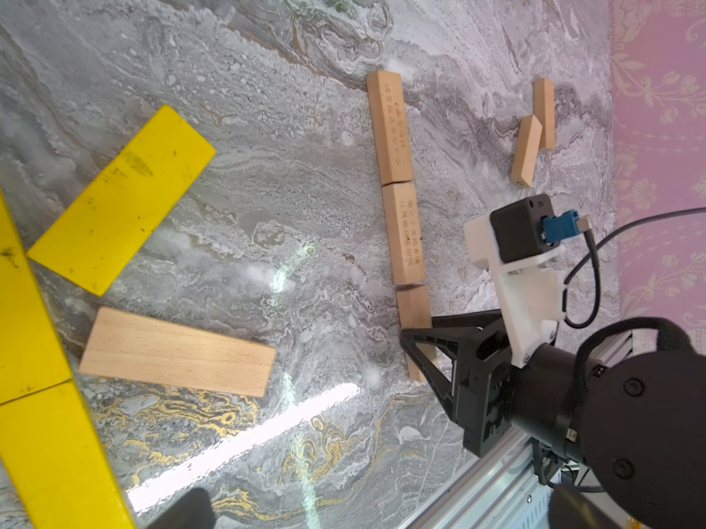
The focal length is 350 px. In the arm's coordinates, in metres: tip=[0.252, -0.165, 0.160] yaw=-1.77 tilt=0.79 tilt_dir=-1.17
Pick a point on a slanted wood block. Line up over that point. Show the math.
Slanted wood block: at (397, 195)
Going straight down, the gripper lands at: (230, 390)
Offset right in the image ≈ 0.129 m
Offset up in the image ≈ 0.121 m
Image right, in the arm's axes = (cos(yaw), sin(yaw)) = (cos(-1.77), sin(-1.77)) = (-0.198, -0.980)
Image up, in the arm's axes = (-sin(yaw), cos(yaw)) = (0.980, -0.198)
Move = offset right × image right + offset up × image up = 0.129 × (-0.198, -0.980) + 0.121 × (0.980, -0.198) = (0.093, -0.150) m
Goal = tip + move = (0.252, -0.165) + (0.093, -0.150) = (0.345, -0.315) m
Distance to move = √(0.093² + (-0.150)²) = 0.176 m
Lined up to begin with (within 0.02 m)? 0.176 ≥ 0.02, so no
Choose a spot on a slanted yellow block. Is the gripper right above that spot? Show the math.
Slanted yellow block: at (97, 235)
Going straight down, the gripper lands at: (230, 390)
Offset right in the image ≈ -0.055 m
Offset up in the image ≈ 0.078 m
Image right, in the arm's axes = (cos(yaw), sin(yaw)) = (cos(-1.77), sin(-1.77)) = (-0.198, -0.980)
Image up, in the arm's axes = (-sin(yaw), cos(yaw)) = (0.980, -0.198)
Move = offset right × image right + offset up × image up = -0.055 × (-0.198, -0.980) + 0.078 × (0.980, -0.198) = (0.087, 0.038) m
Goal = tip + move = (0.252, -0.165) + (0.087, 0.038) = (0.339, -0.127) m
Distance to move = √(0.087² + 0.038²) = 0.095 m
Lined up (within 0.02 m)? 0.095 ≥ 0.02, so no
